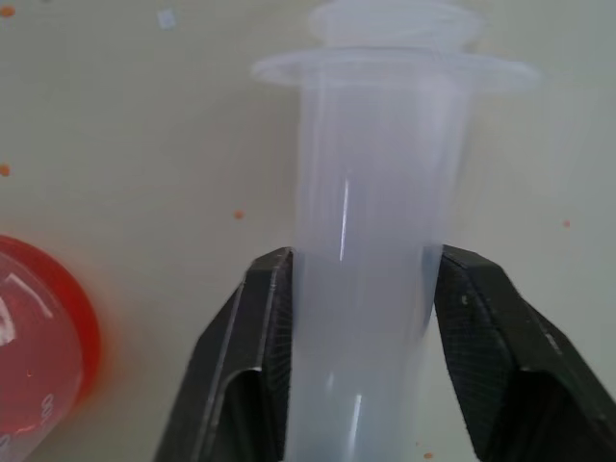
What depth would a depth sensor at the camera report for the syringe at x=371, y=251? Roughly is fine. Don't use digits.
Eight centimetres.
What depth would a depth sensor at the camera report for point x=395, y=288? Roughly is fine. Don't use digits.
Nine centimetres.
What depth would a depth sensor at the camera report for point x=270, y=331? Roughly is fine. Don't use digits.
Seven centimetres.
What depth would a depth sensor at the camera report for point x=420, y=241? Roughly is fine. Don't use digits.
Eight centimetres.
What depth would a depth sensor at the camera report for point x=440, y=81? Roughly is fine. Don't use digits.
Eight centimetres.
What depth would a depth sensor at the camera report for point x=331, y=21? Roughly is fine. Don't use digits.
Nine centimetres.
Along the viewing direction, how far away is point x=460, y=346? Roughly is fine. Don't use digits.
Seven centimetres.
